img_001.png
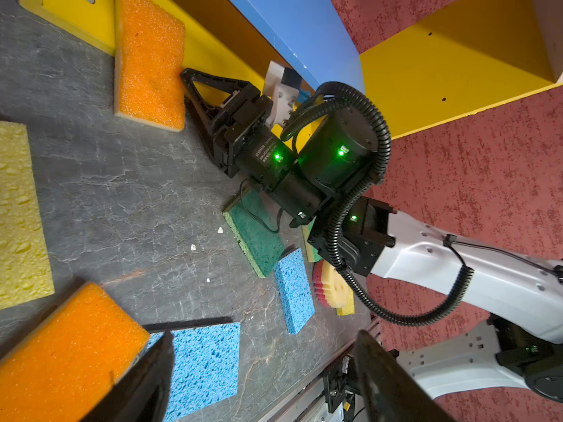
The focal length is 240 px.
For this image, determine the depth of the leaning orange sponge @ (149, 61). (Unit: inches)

9.5 inches

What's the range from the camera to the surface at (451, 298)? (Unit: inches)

9.5 inches

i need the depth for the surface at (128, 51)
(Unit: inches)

8.9 inches

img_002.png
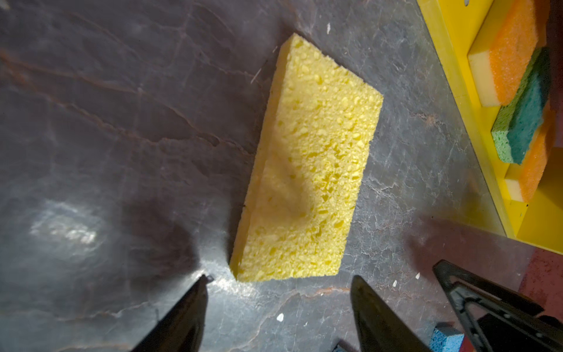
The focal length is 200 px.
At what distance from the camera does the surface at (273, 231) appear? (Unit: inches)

4.2 inches

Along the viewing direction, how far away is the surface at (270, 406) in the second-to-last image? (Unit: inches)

13.7 inches

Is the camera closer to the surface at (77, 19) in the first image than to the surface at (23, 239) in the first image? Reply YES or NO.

NO

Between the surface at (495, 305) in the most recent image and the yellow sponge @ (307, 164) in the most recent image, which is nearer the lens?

the yellow sponge @ (307, 164) in the most recent image

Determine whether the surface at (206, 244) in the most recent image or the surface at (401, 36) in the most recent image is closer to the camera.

the surface at (206, 244) in the most recent image

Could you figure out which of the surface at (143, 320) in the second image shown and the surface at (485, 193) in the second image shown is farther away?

the surface at (485, 193) in the second image shown

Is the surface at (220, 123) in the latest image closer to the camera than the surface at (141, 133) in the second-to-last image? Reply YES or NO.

YES

